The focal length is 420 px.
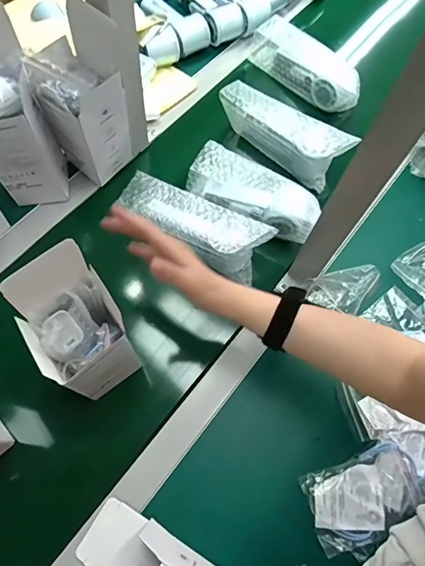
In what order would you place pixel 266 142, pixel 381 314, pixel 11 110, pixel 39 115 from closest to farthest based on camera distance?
pixel 11 110 → pixel 39 115 → pixel 381 314 → pixel 266 142

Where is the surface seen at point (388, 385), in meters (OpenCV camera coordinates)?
(0.163, 0.095, 0.389)

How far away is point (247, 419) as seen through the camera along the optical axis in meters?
0.606

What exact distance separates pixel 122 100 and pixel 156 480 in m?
0.598

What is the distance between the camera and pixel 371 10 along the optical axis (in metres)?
1.332

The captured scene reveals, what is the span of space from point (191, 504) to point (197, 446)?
0.241 feet

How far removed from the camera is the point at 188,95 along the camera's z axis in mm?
707

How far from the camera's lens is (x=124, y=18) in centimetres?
46.3

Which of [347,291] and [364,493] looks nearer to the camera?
[364,493]

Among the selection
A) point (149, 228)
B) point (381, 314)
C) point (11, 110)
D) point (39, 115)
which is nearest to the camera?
point (149, 228)

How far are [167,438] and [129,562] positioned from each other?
336mm

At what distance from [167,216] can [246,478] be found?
0.378m

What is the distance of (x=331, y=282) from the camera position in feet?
1.869

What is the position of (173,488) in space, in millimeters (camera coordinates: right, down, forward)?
(-54, 285, 580)

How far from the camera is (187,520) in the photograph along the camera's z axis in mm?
561

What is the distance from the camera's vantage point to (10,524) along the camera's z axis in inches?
24.95

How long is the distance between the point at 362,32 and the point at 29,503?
124.7 cm

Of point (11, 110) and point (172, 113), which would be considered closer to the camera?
point (11, 110)

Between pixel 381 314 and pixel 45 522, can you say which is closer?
pixel 381 314

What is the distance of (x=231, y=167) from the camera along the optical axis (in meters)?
0.601

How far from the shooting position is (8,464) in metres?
0.662

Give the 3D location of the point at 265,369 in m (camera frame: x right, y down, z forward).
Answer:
(0.077, 0.126, 0.611)

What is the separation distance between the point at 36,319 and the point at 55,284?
38 millimetres
